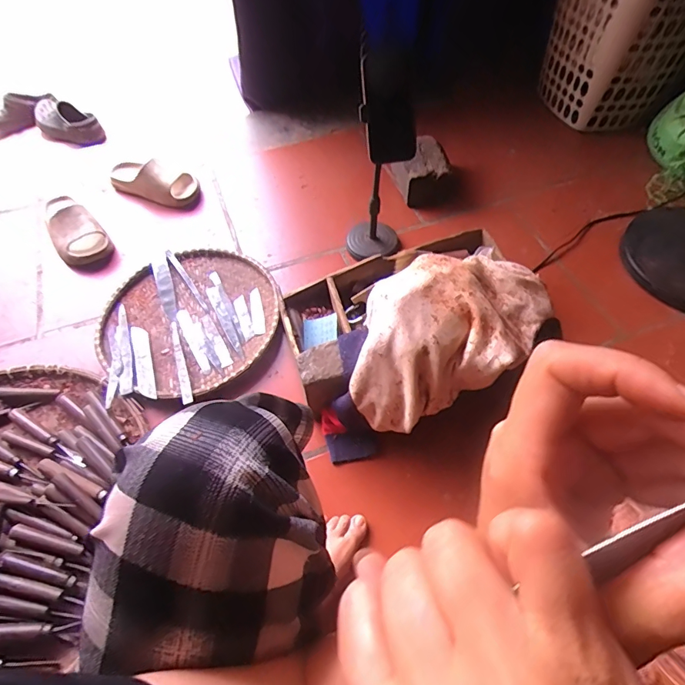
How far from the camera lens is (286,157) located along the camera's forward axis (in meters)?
1.069

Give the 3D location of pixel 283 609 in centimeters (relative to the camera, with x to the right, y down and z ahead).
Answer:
(-3.7, 16.6, 27.5)

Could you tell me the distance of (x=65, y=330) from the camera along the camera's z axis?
80.0 centimetres

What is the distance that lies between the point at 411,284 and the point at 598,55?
0.810 meters

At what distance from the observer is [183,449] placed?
0.819ft

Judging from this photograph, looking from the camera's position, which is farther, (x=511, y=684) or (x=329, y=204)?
(x=329, y=204)

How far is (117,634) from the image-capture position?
0.810 feet

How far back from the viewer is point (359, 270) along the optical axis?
783mm

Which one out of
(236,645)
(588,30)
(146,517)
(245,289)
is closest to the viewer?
(146,517)

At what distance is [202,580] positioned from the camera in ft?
0.798

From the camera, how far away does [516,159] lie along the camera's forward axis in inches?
43.22

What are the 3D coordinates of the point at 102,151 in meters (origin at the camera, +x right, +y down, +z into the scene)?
(-0.559, -0.446, 1.030)

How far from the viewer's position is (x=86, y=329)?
2.611ft

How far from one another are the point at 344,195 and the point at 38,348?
0.696 m

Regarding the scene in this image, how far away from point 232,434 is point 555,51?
4.075 feet

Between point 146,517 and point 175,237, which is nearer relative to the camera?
point 146,517

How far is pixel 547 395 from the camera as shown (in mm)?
139

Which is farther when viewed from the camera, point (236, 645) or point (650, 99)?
point (650, 99)

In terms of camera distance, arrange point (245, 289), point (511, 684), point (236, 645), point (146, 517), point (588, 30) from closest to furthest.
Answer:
point (511, 684) → point (146, 517) → point (236, 645) → point (245, 289) → point (588, 30)

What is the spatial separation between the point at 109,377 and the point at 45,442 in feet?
0.426

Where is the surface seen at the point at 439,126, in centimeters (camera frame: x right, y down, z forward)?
(25.1, -55.6, 113.8)

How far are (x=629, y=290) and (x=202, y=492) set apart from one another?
899mm

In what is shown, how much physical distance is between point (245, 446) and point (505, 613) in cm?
17.8
